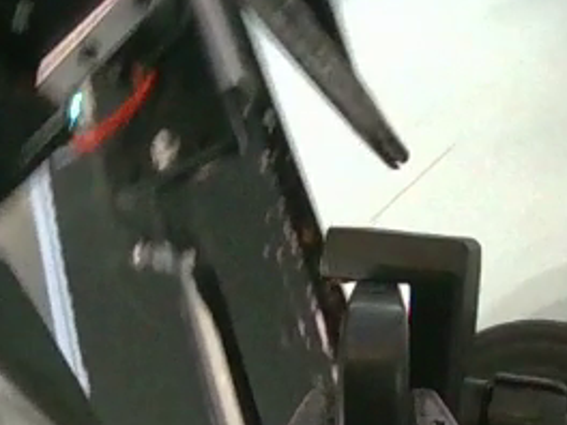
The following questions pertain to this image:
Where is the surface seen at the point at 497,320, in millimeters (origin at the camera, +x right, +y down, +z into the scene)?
(90, 46, 380)

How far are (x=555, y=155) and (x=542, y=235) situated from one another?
0.04 metres

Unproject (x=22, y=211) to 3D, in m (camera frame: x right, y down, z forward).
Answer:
(-0.138, 0.001, 0.512)

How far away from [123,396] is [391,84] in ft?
0.64

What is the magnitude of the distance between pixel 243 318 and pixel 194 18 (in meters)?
0.18

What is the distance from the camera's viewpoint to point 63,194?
505 mm

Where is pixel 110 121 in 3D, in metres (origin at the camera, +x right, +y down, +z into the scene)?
(-0.090, -0.047, 0.510)

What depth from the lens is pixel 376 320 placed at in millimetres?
112

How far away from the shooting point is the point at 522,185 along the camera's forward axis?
15.90 inches

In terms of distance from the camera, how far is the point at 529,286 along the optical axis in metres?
0.38

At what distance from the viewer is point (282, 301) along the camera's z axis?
42.4 centimetres

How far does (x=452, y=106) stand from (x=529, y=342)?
13.3 centimetres

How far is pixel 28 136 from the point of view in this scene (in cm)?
24.5

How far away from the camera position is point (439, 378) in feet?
0.48

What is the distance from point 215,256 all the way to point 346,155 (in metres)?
0.08

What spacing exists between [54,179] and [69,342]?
98 mm

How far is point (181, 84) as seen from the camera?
50.2 centimetres

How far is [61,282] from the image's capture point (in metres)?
0.48

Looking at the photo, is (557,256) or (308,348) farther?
(308,348)
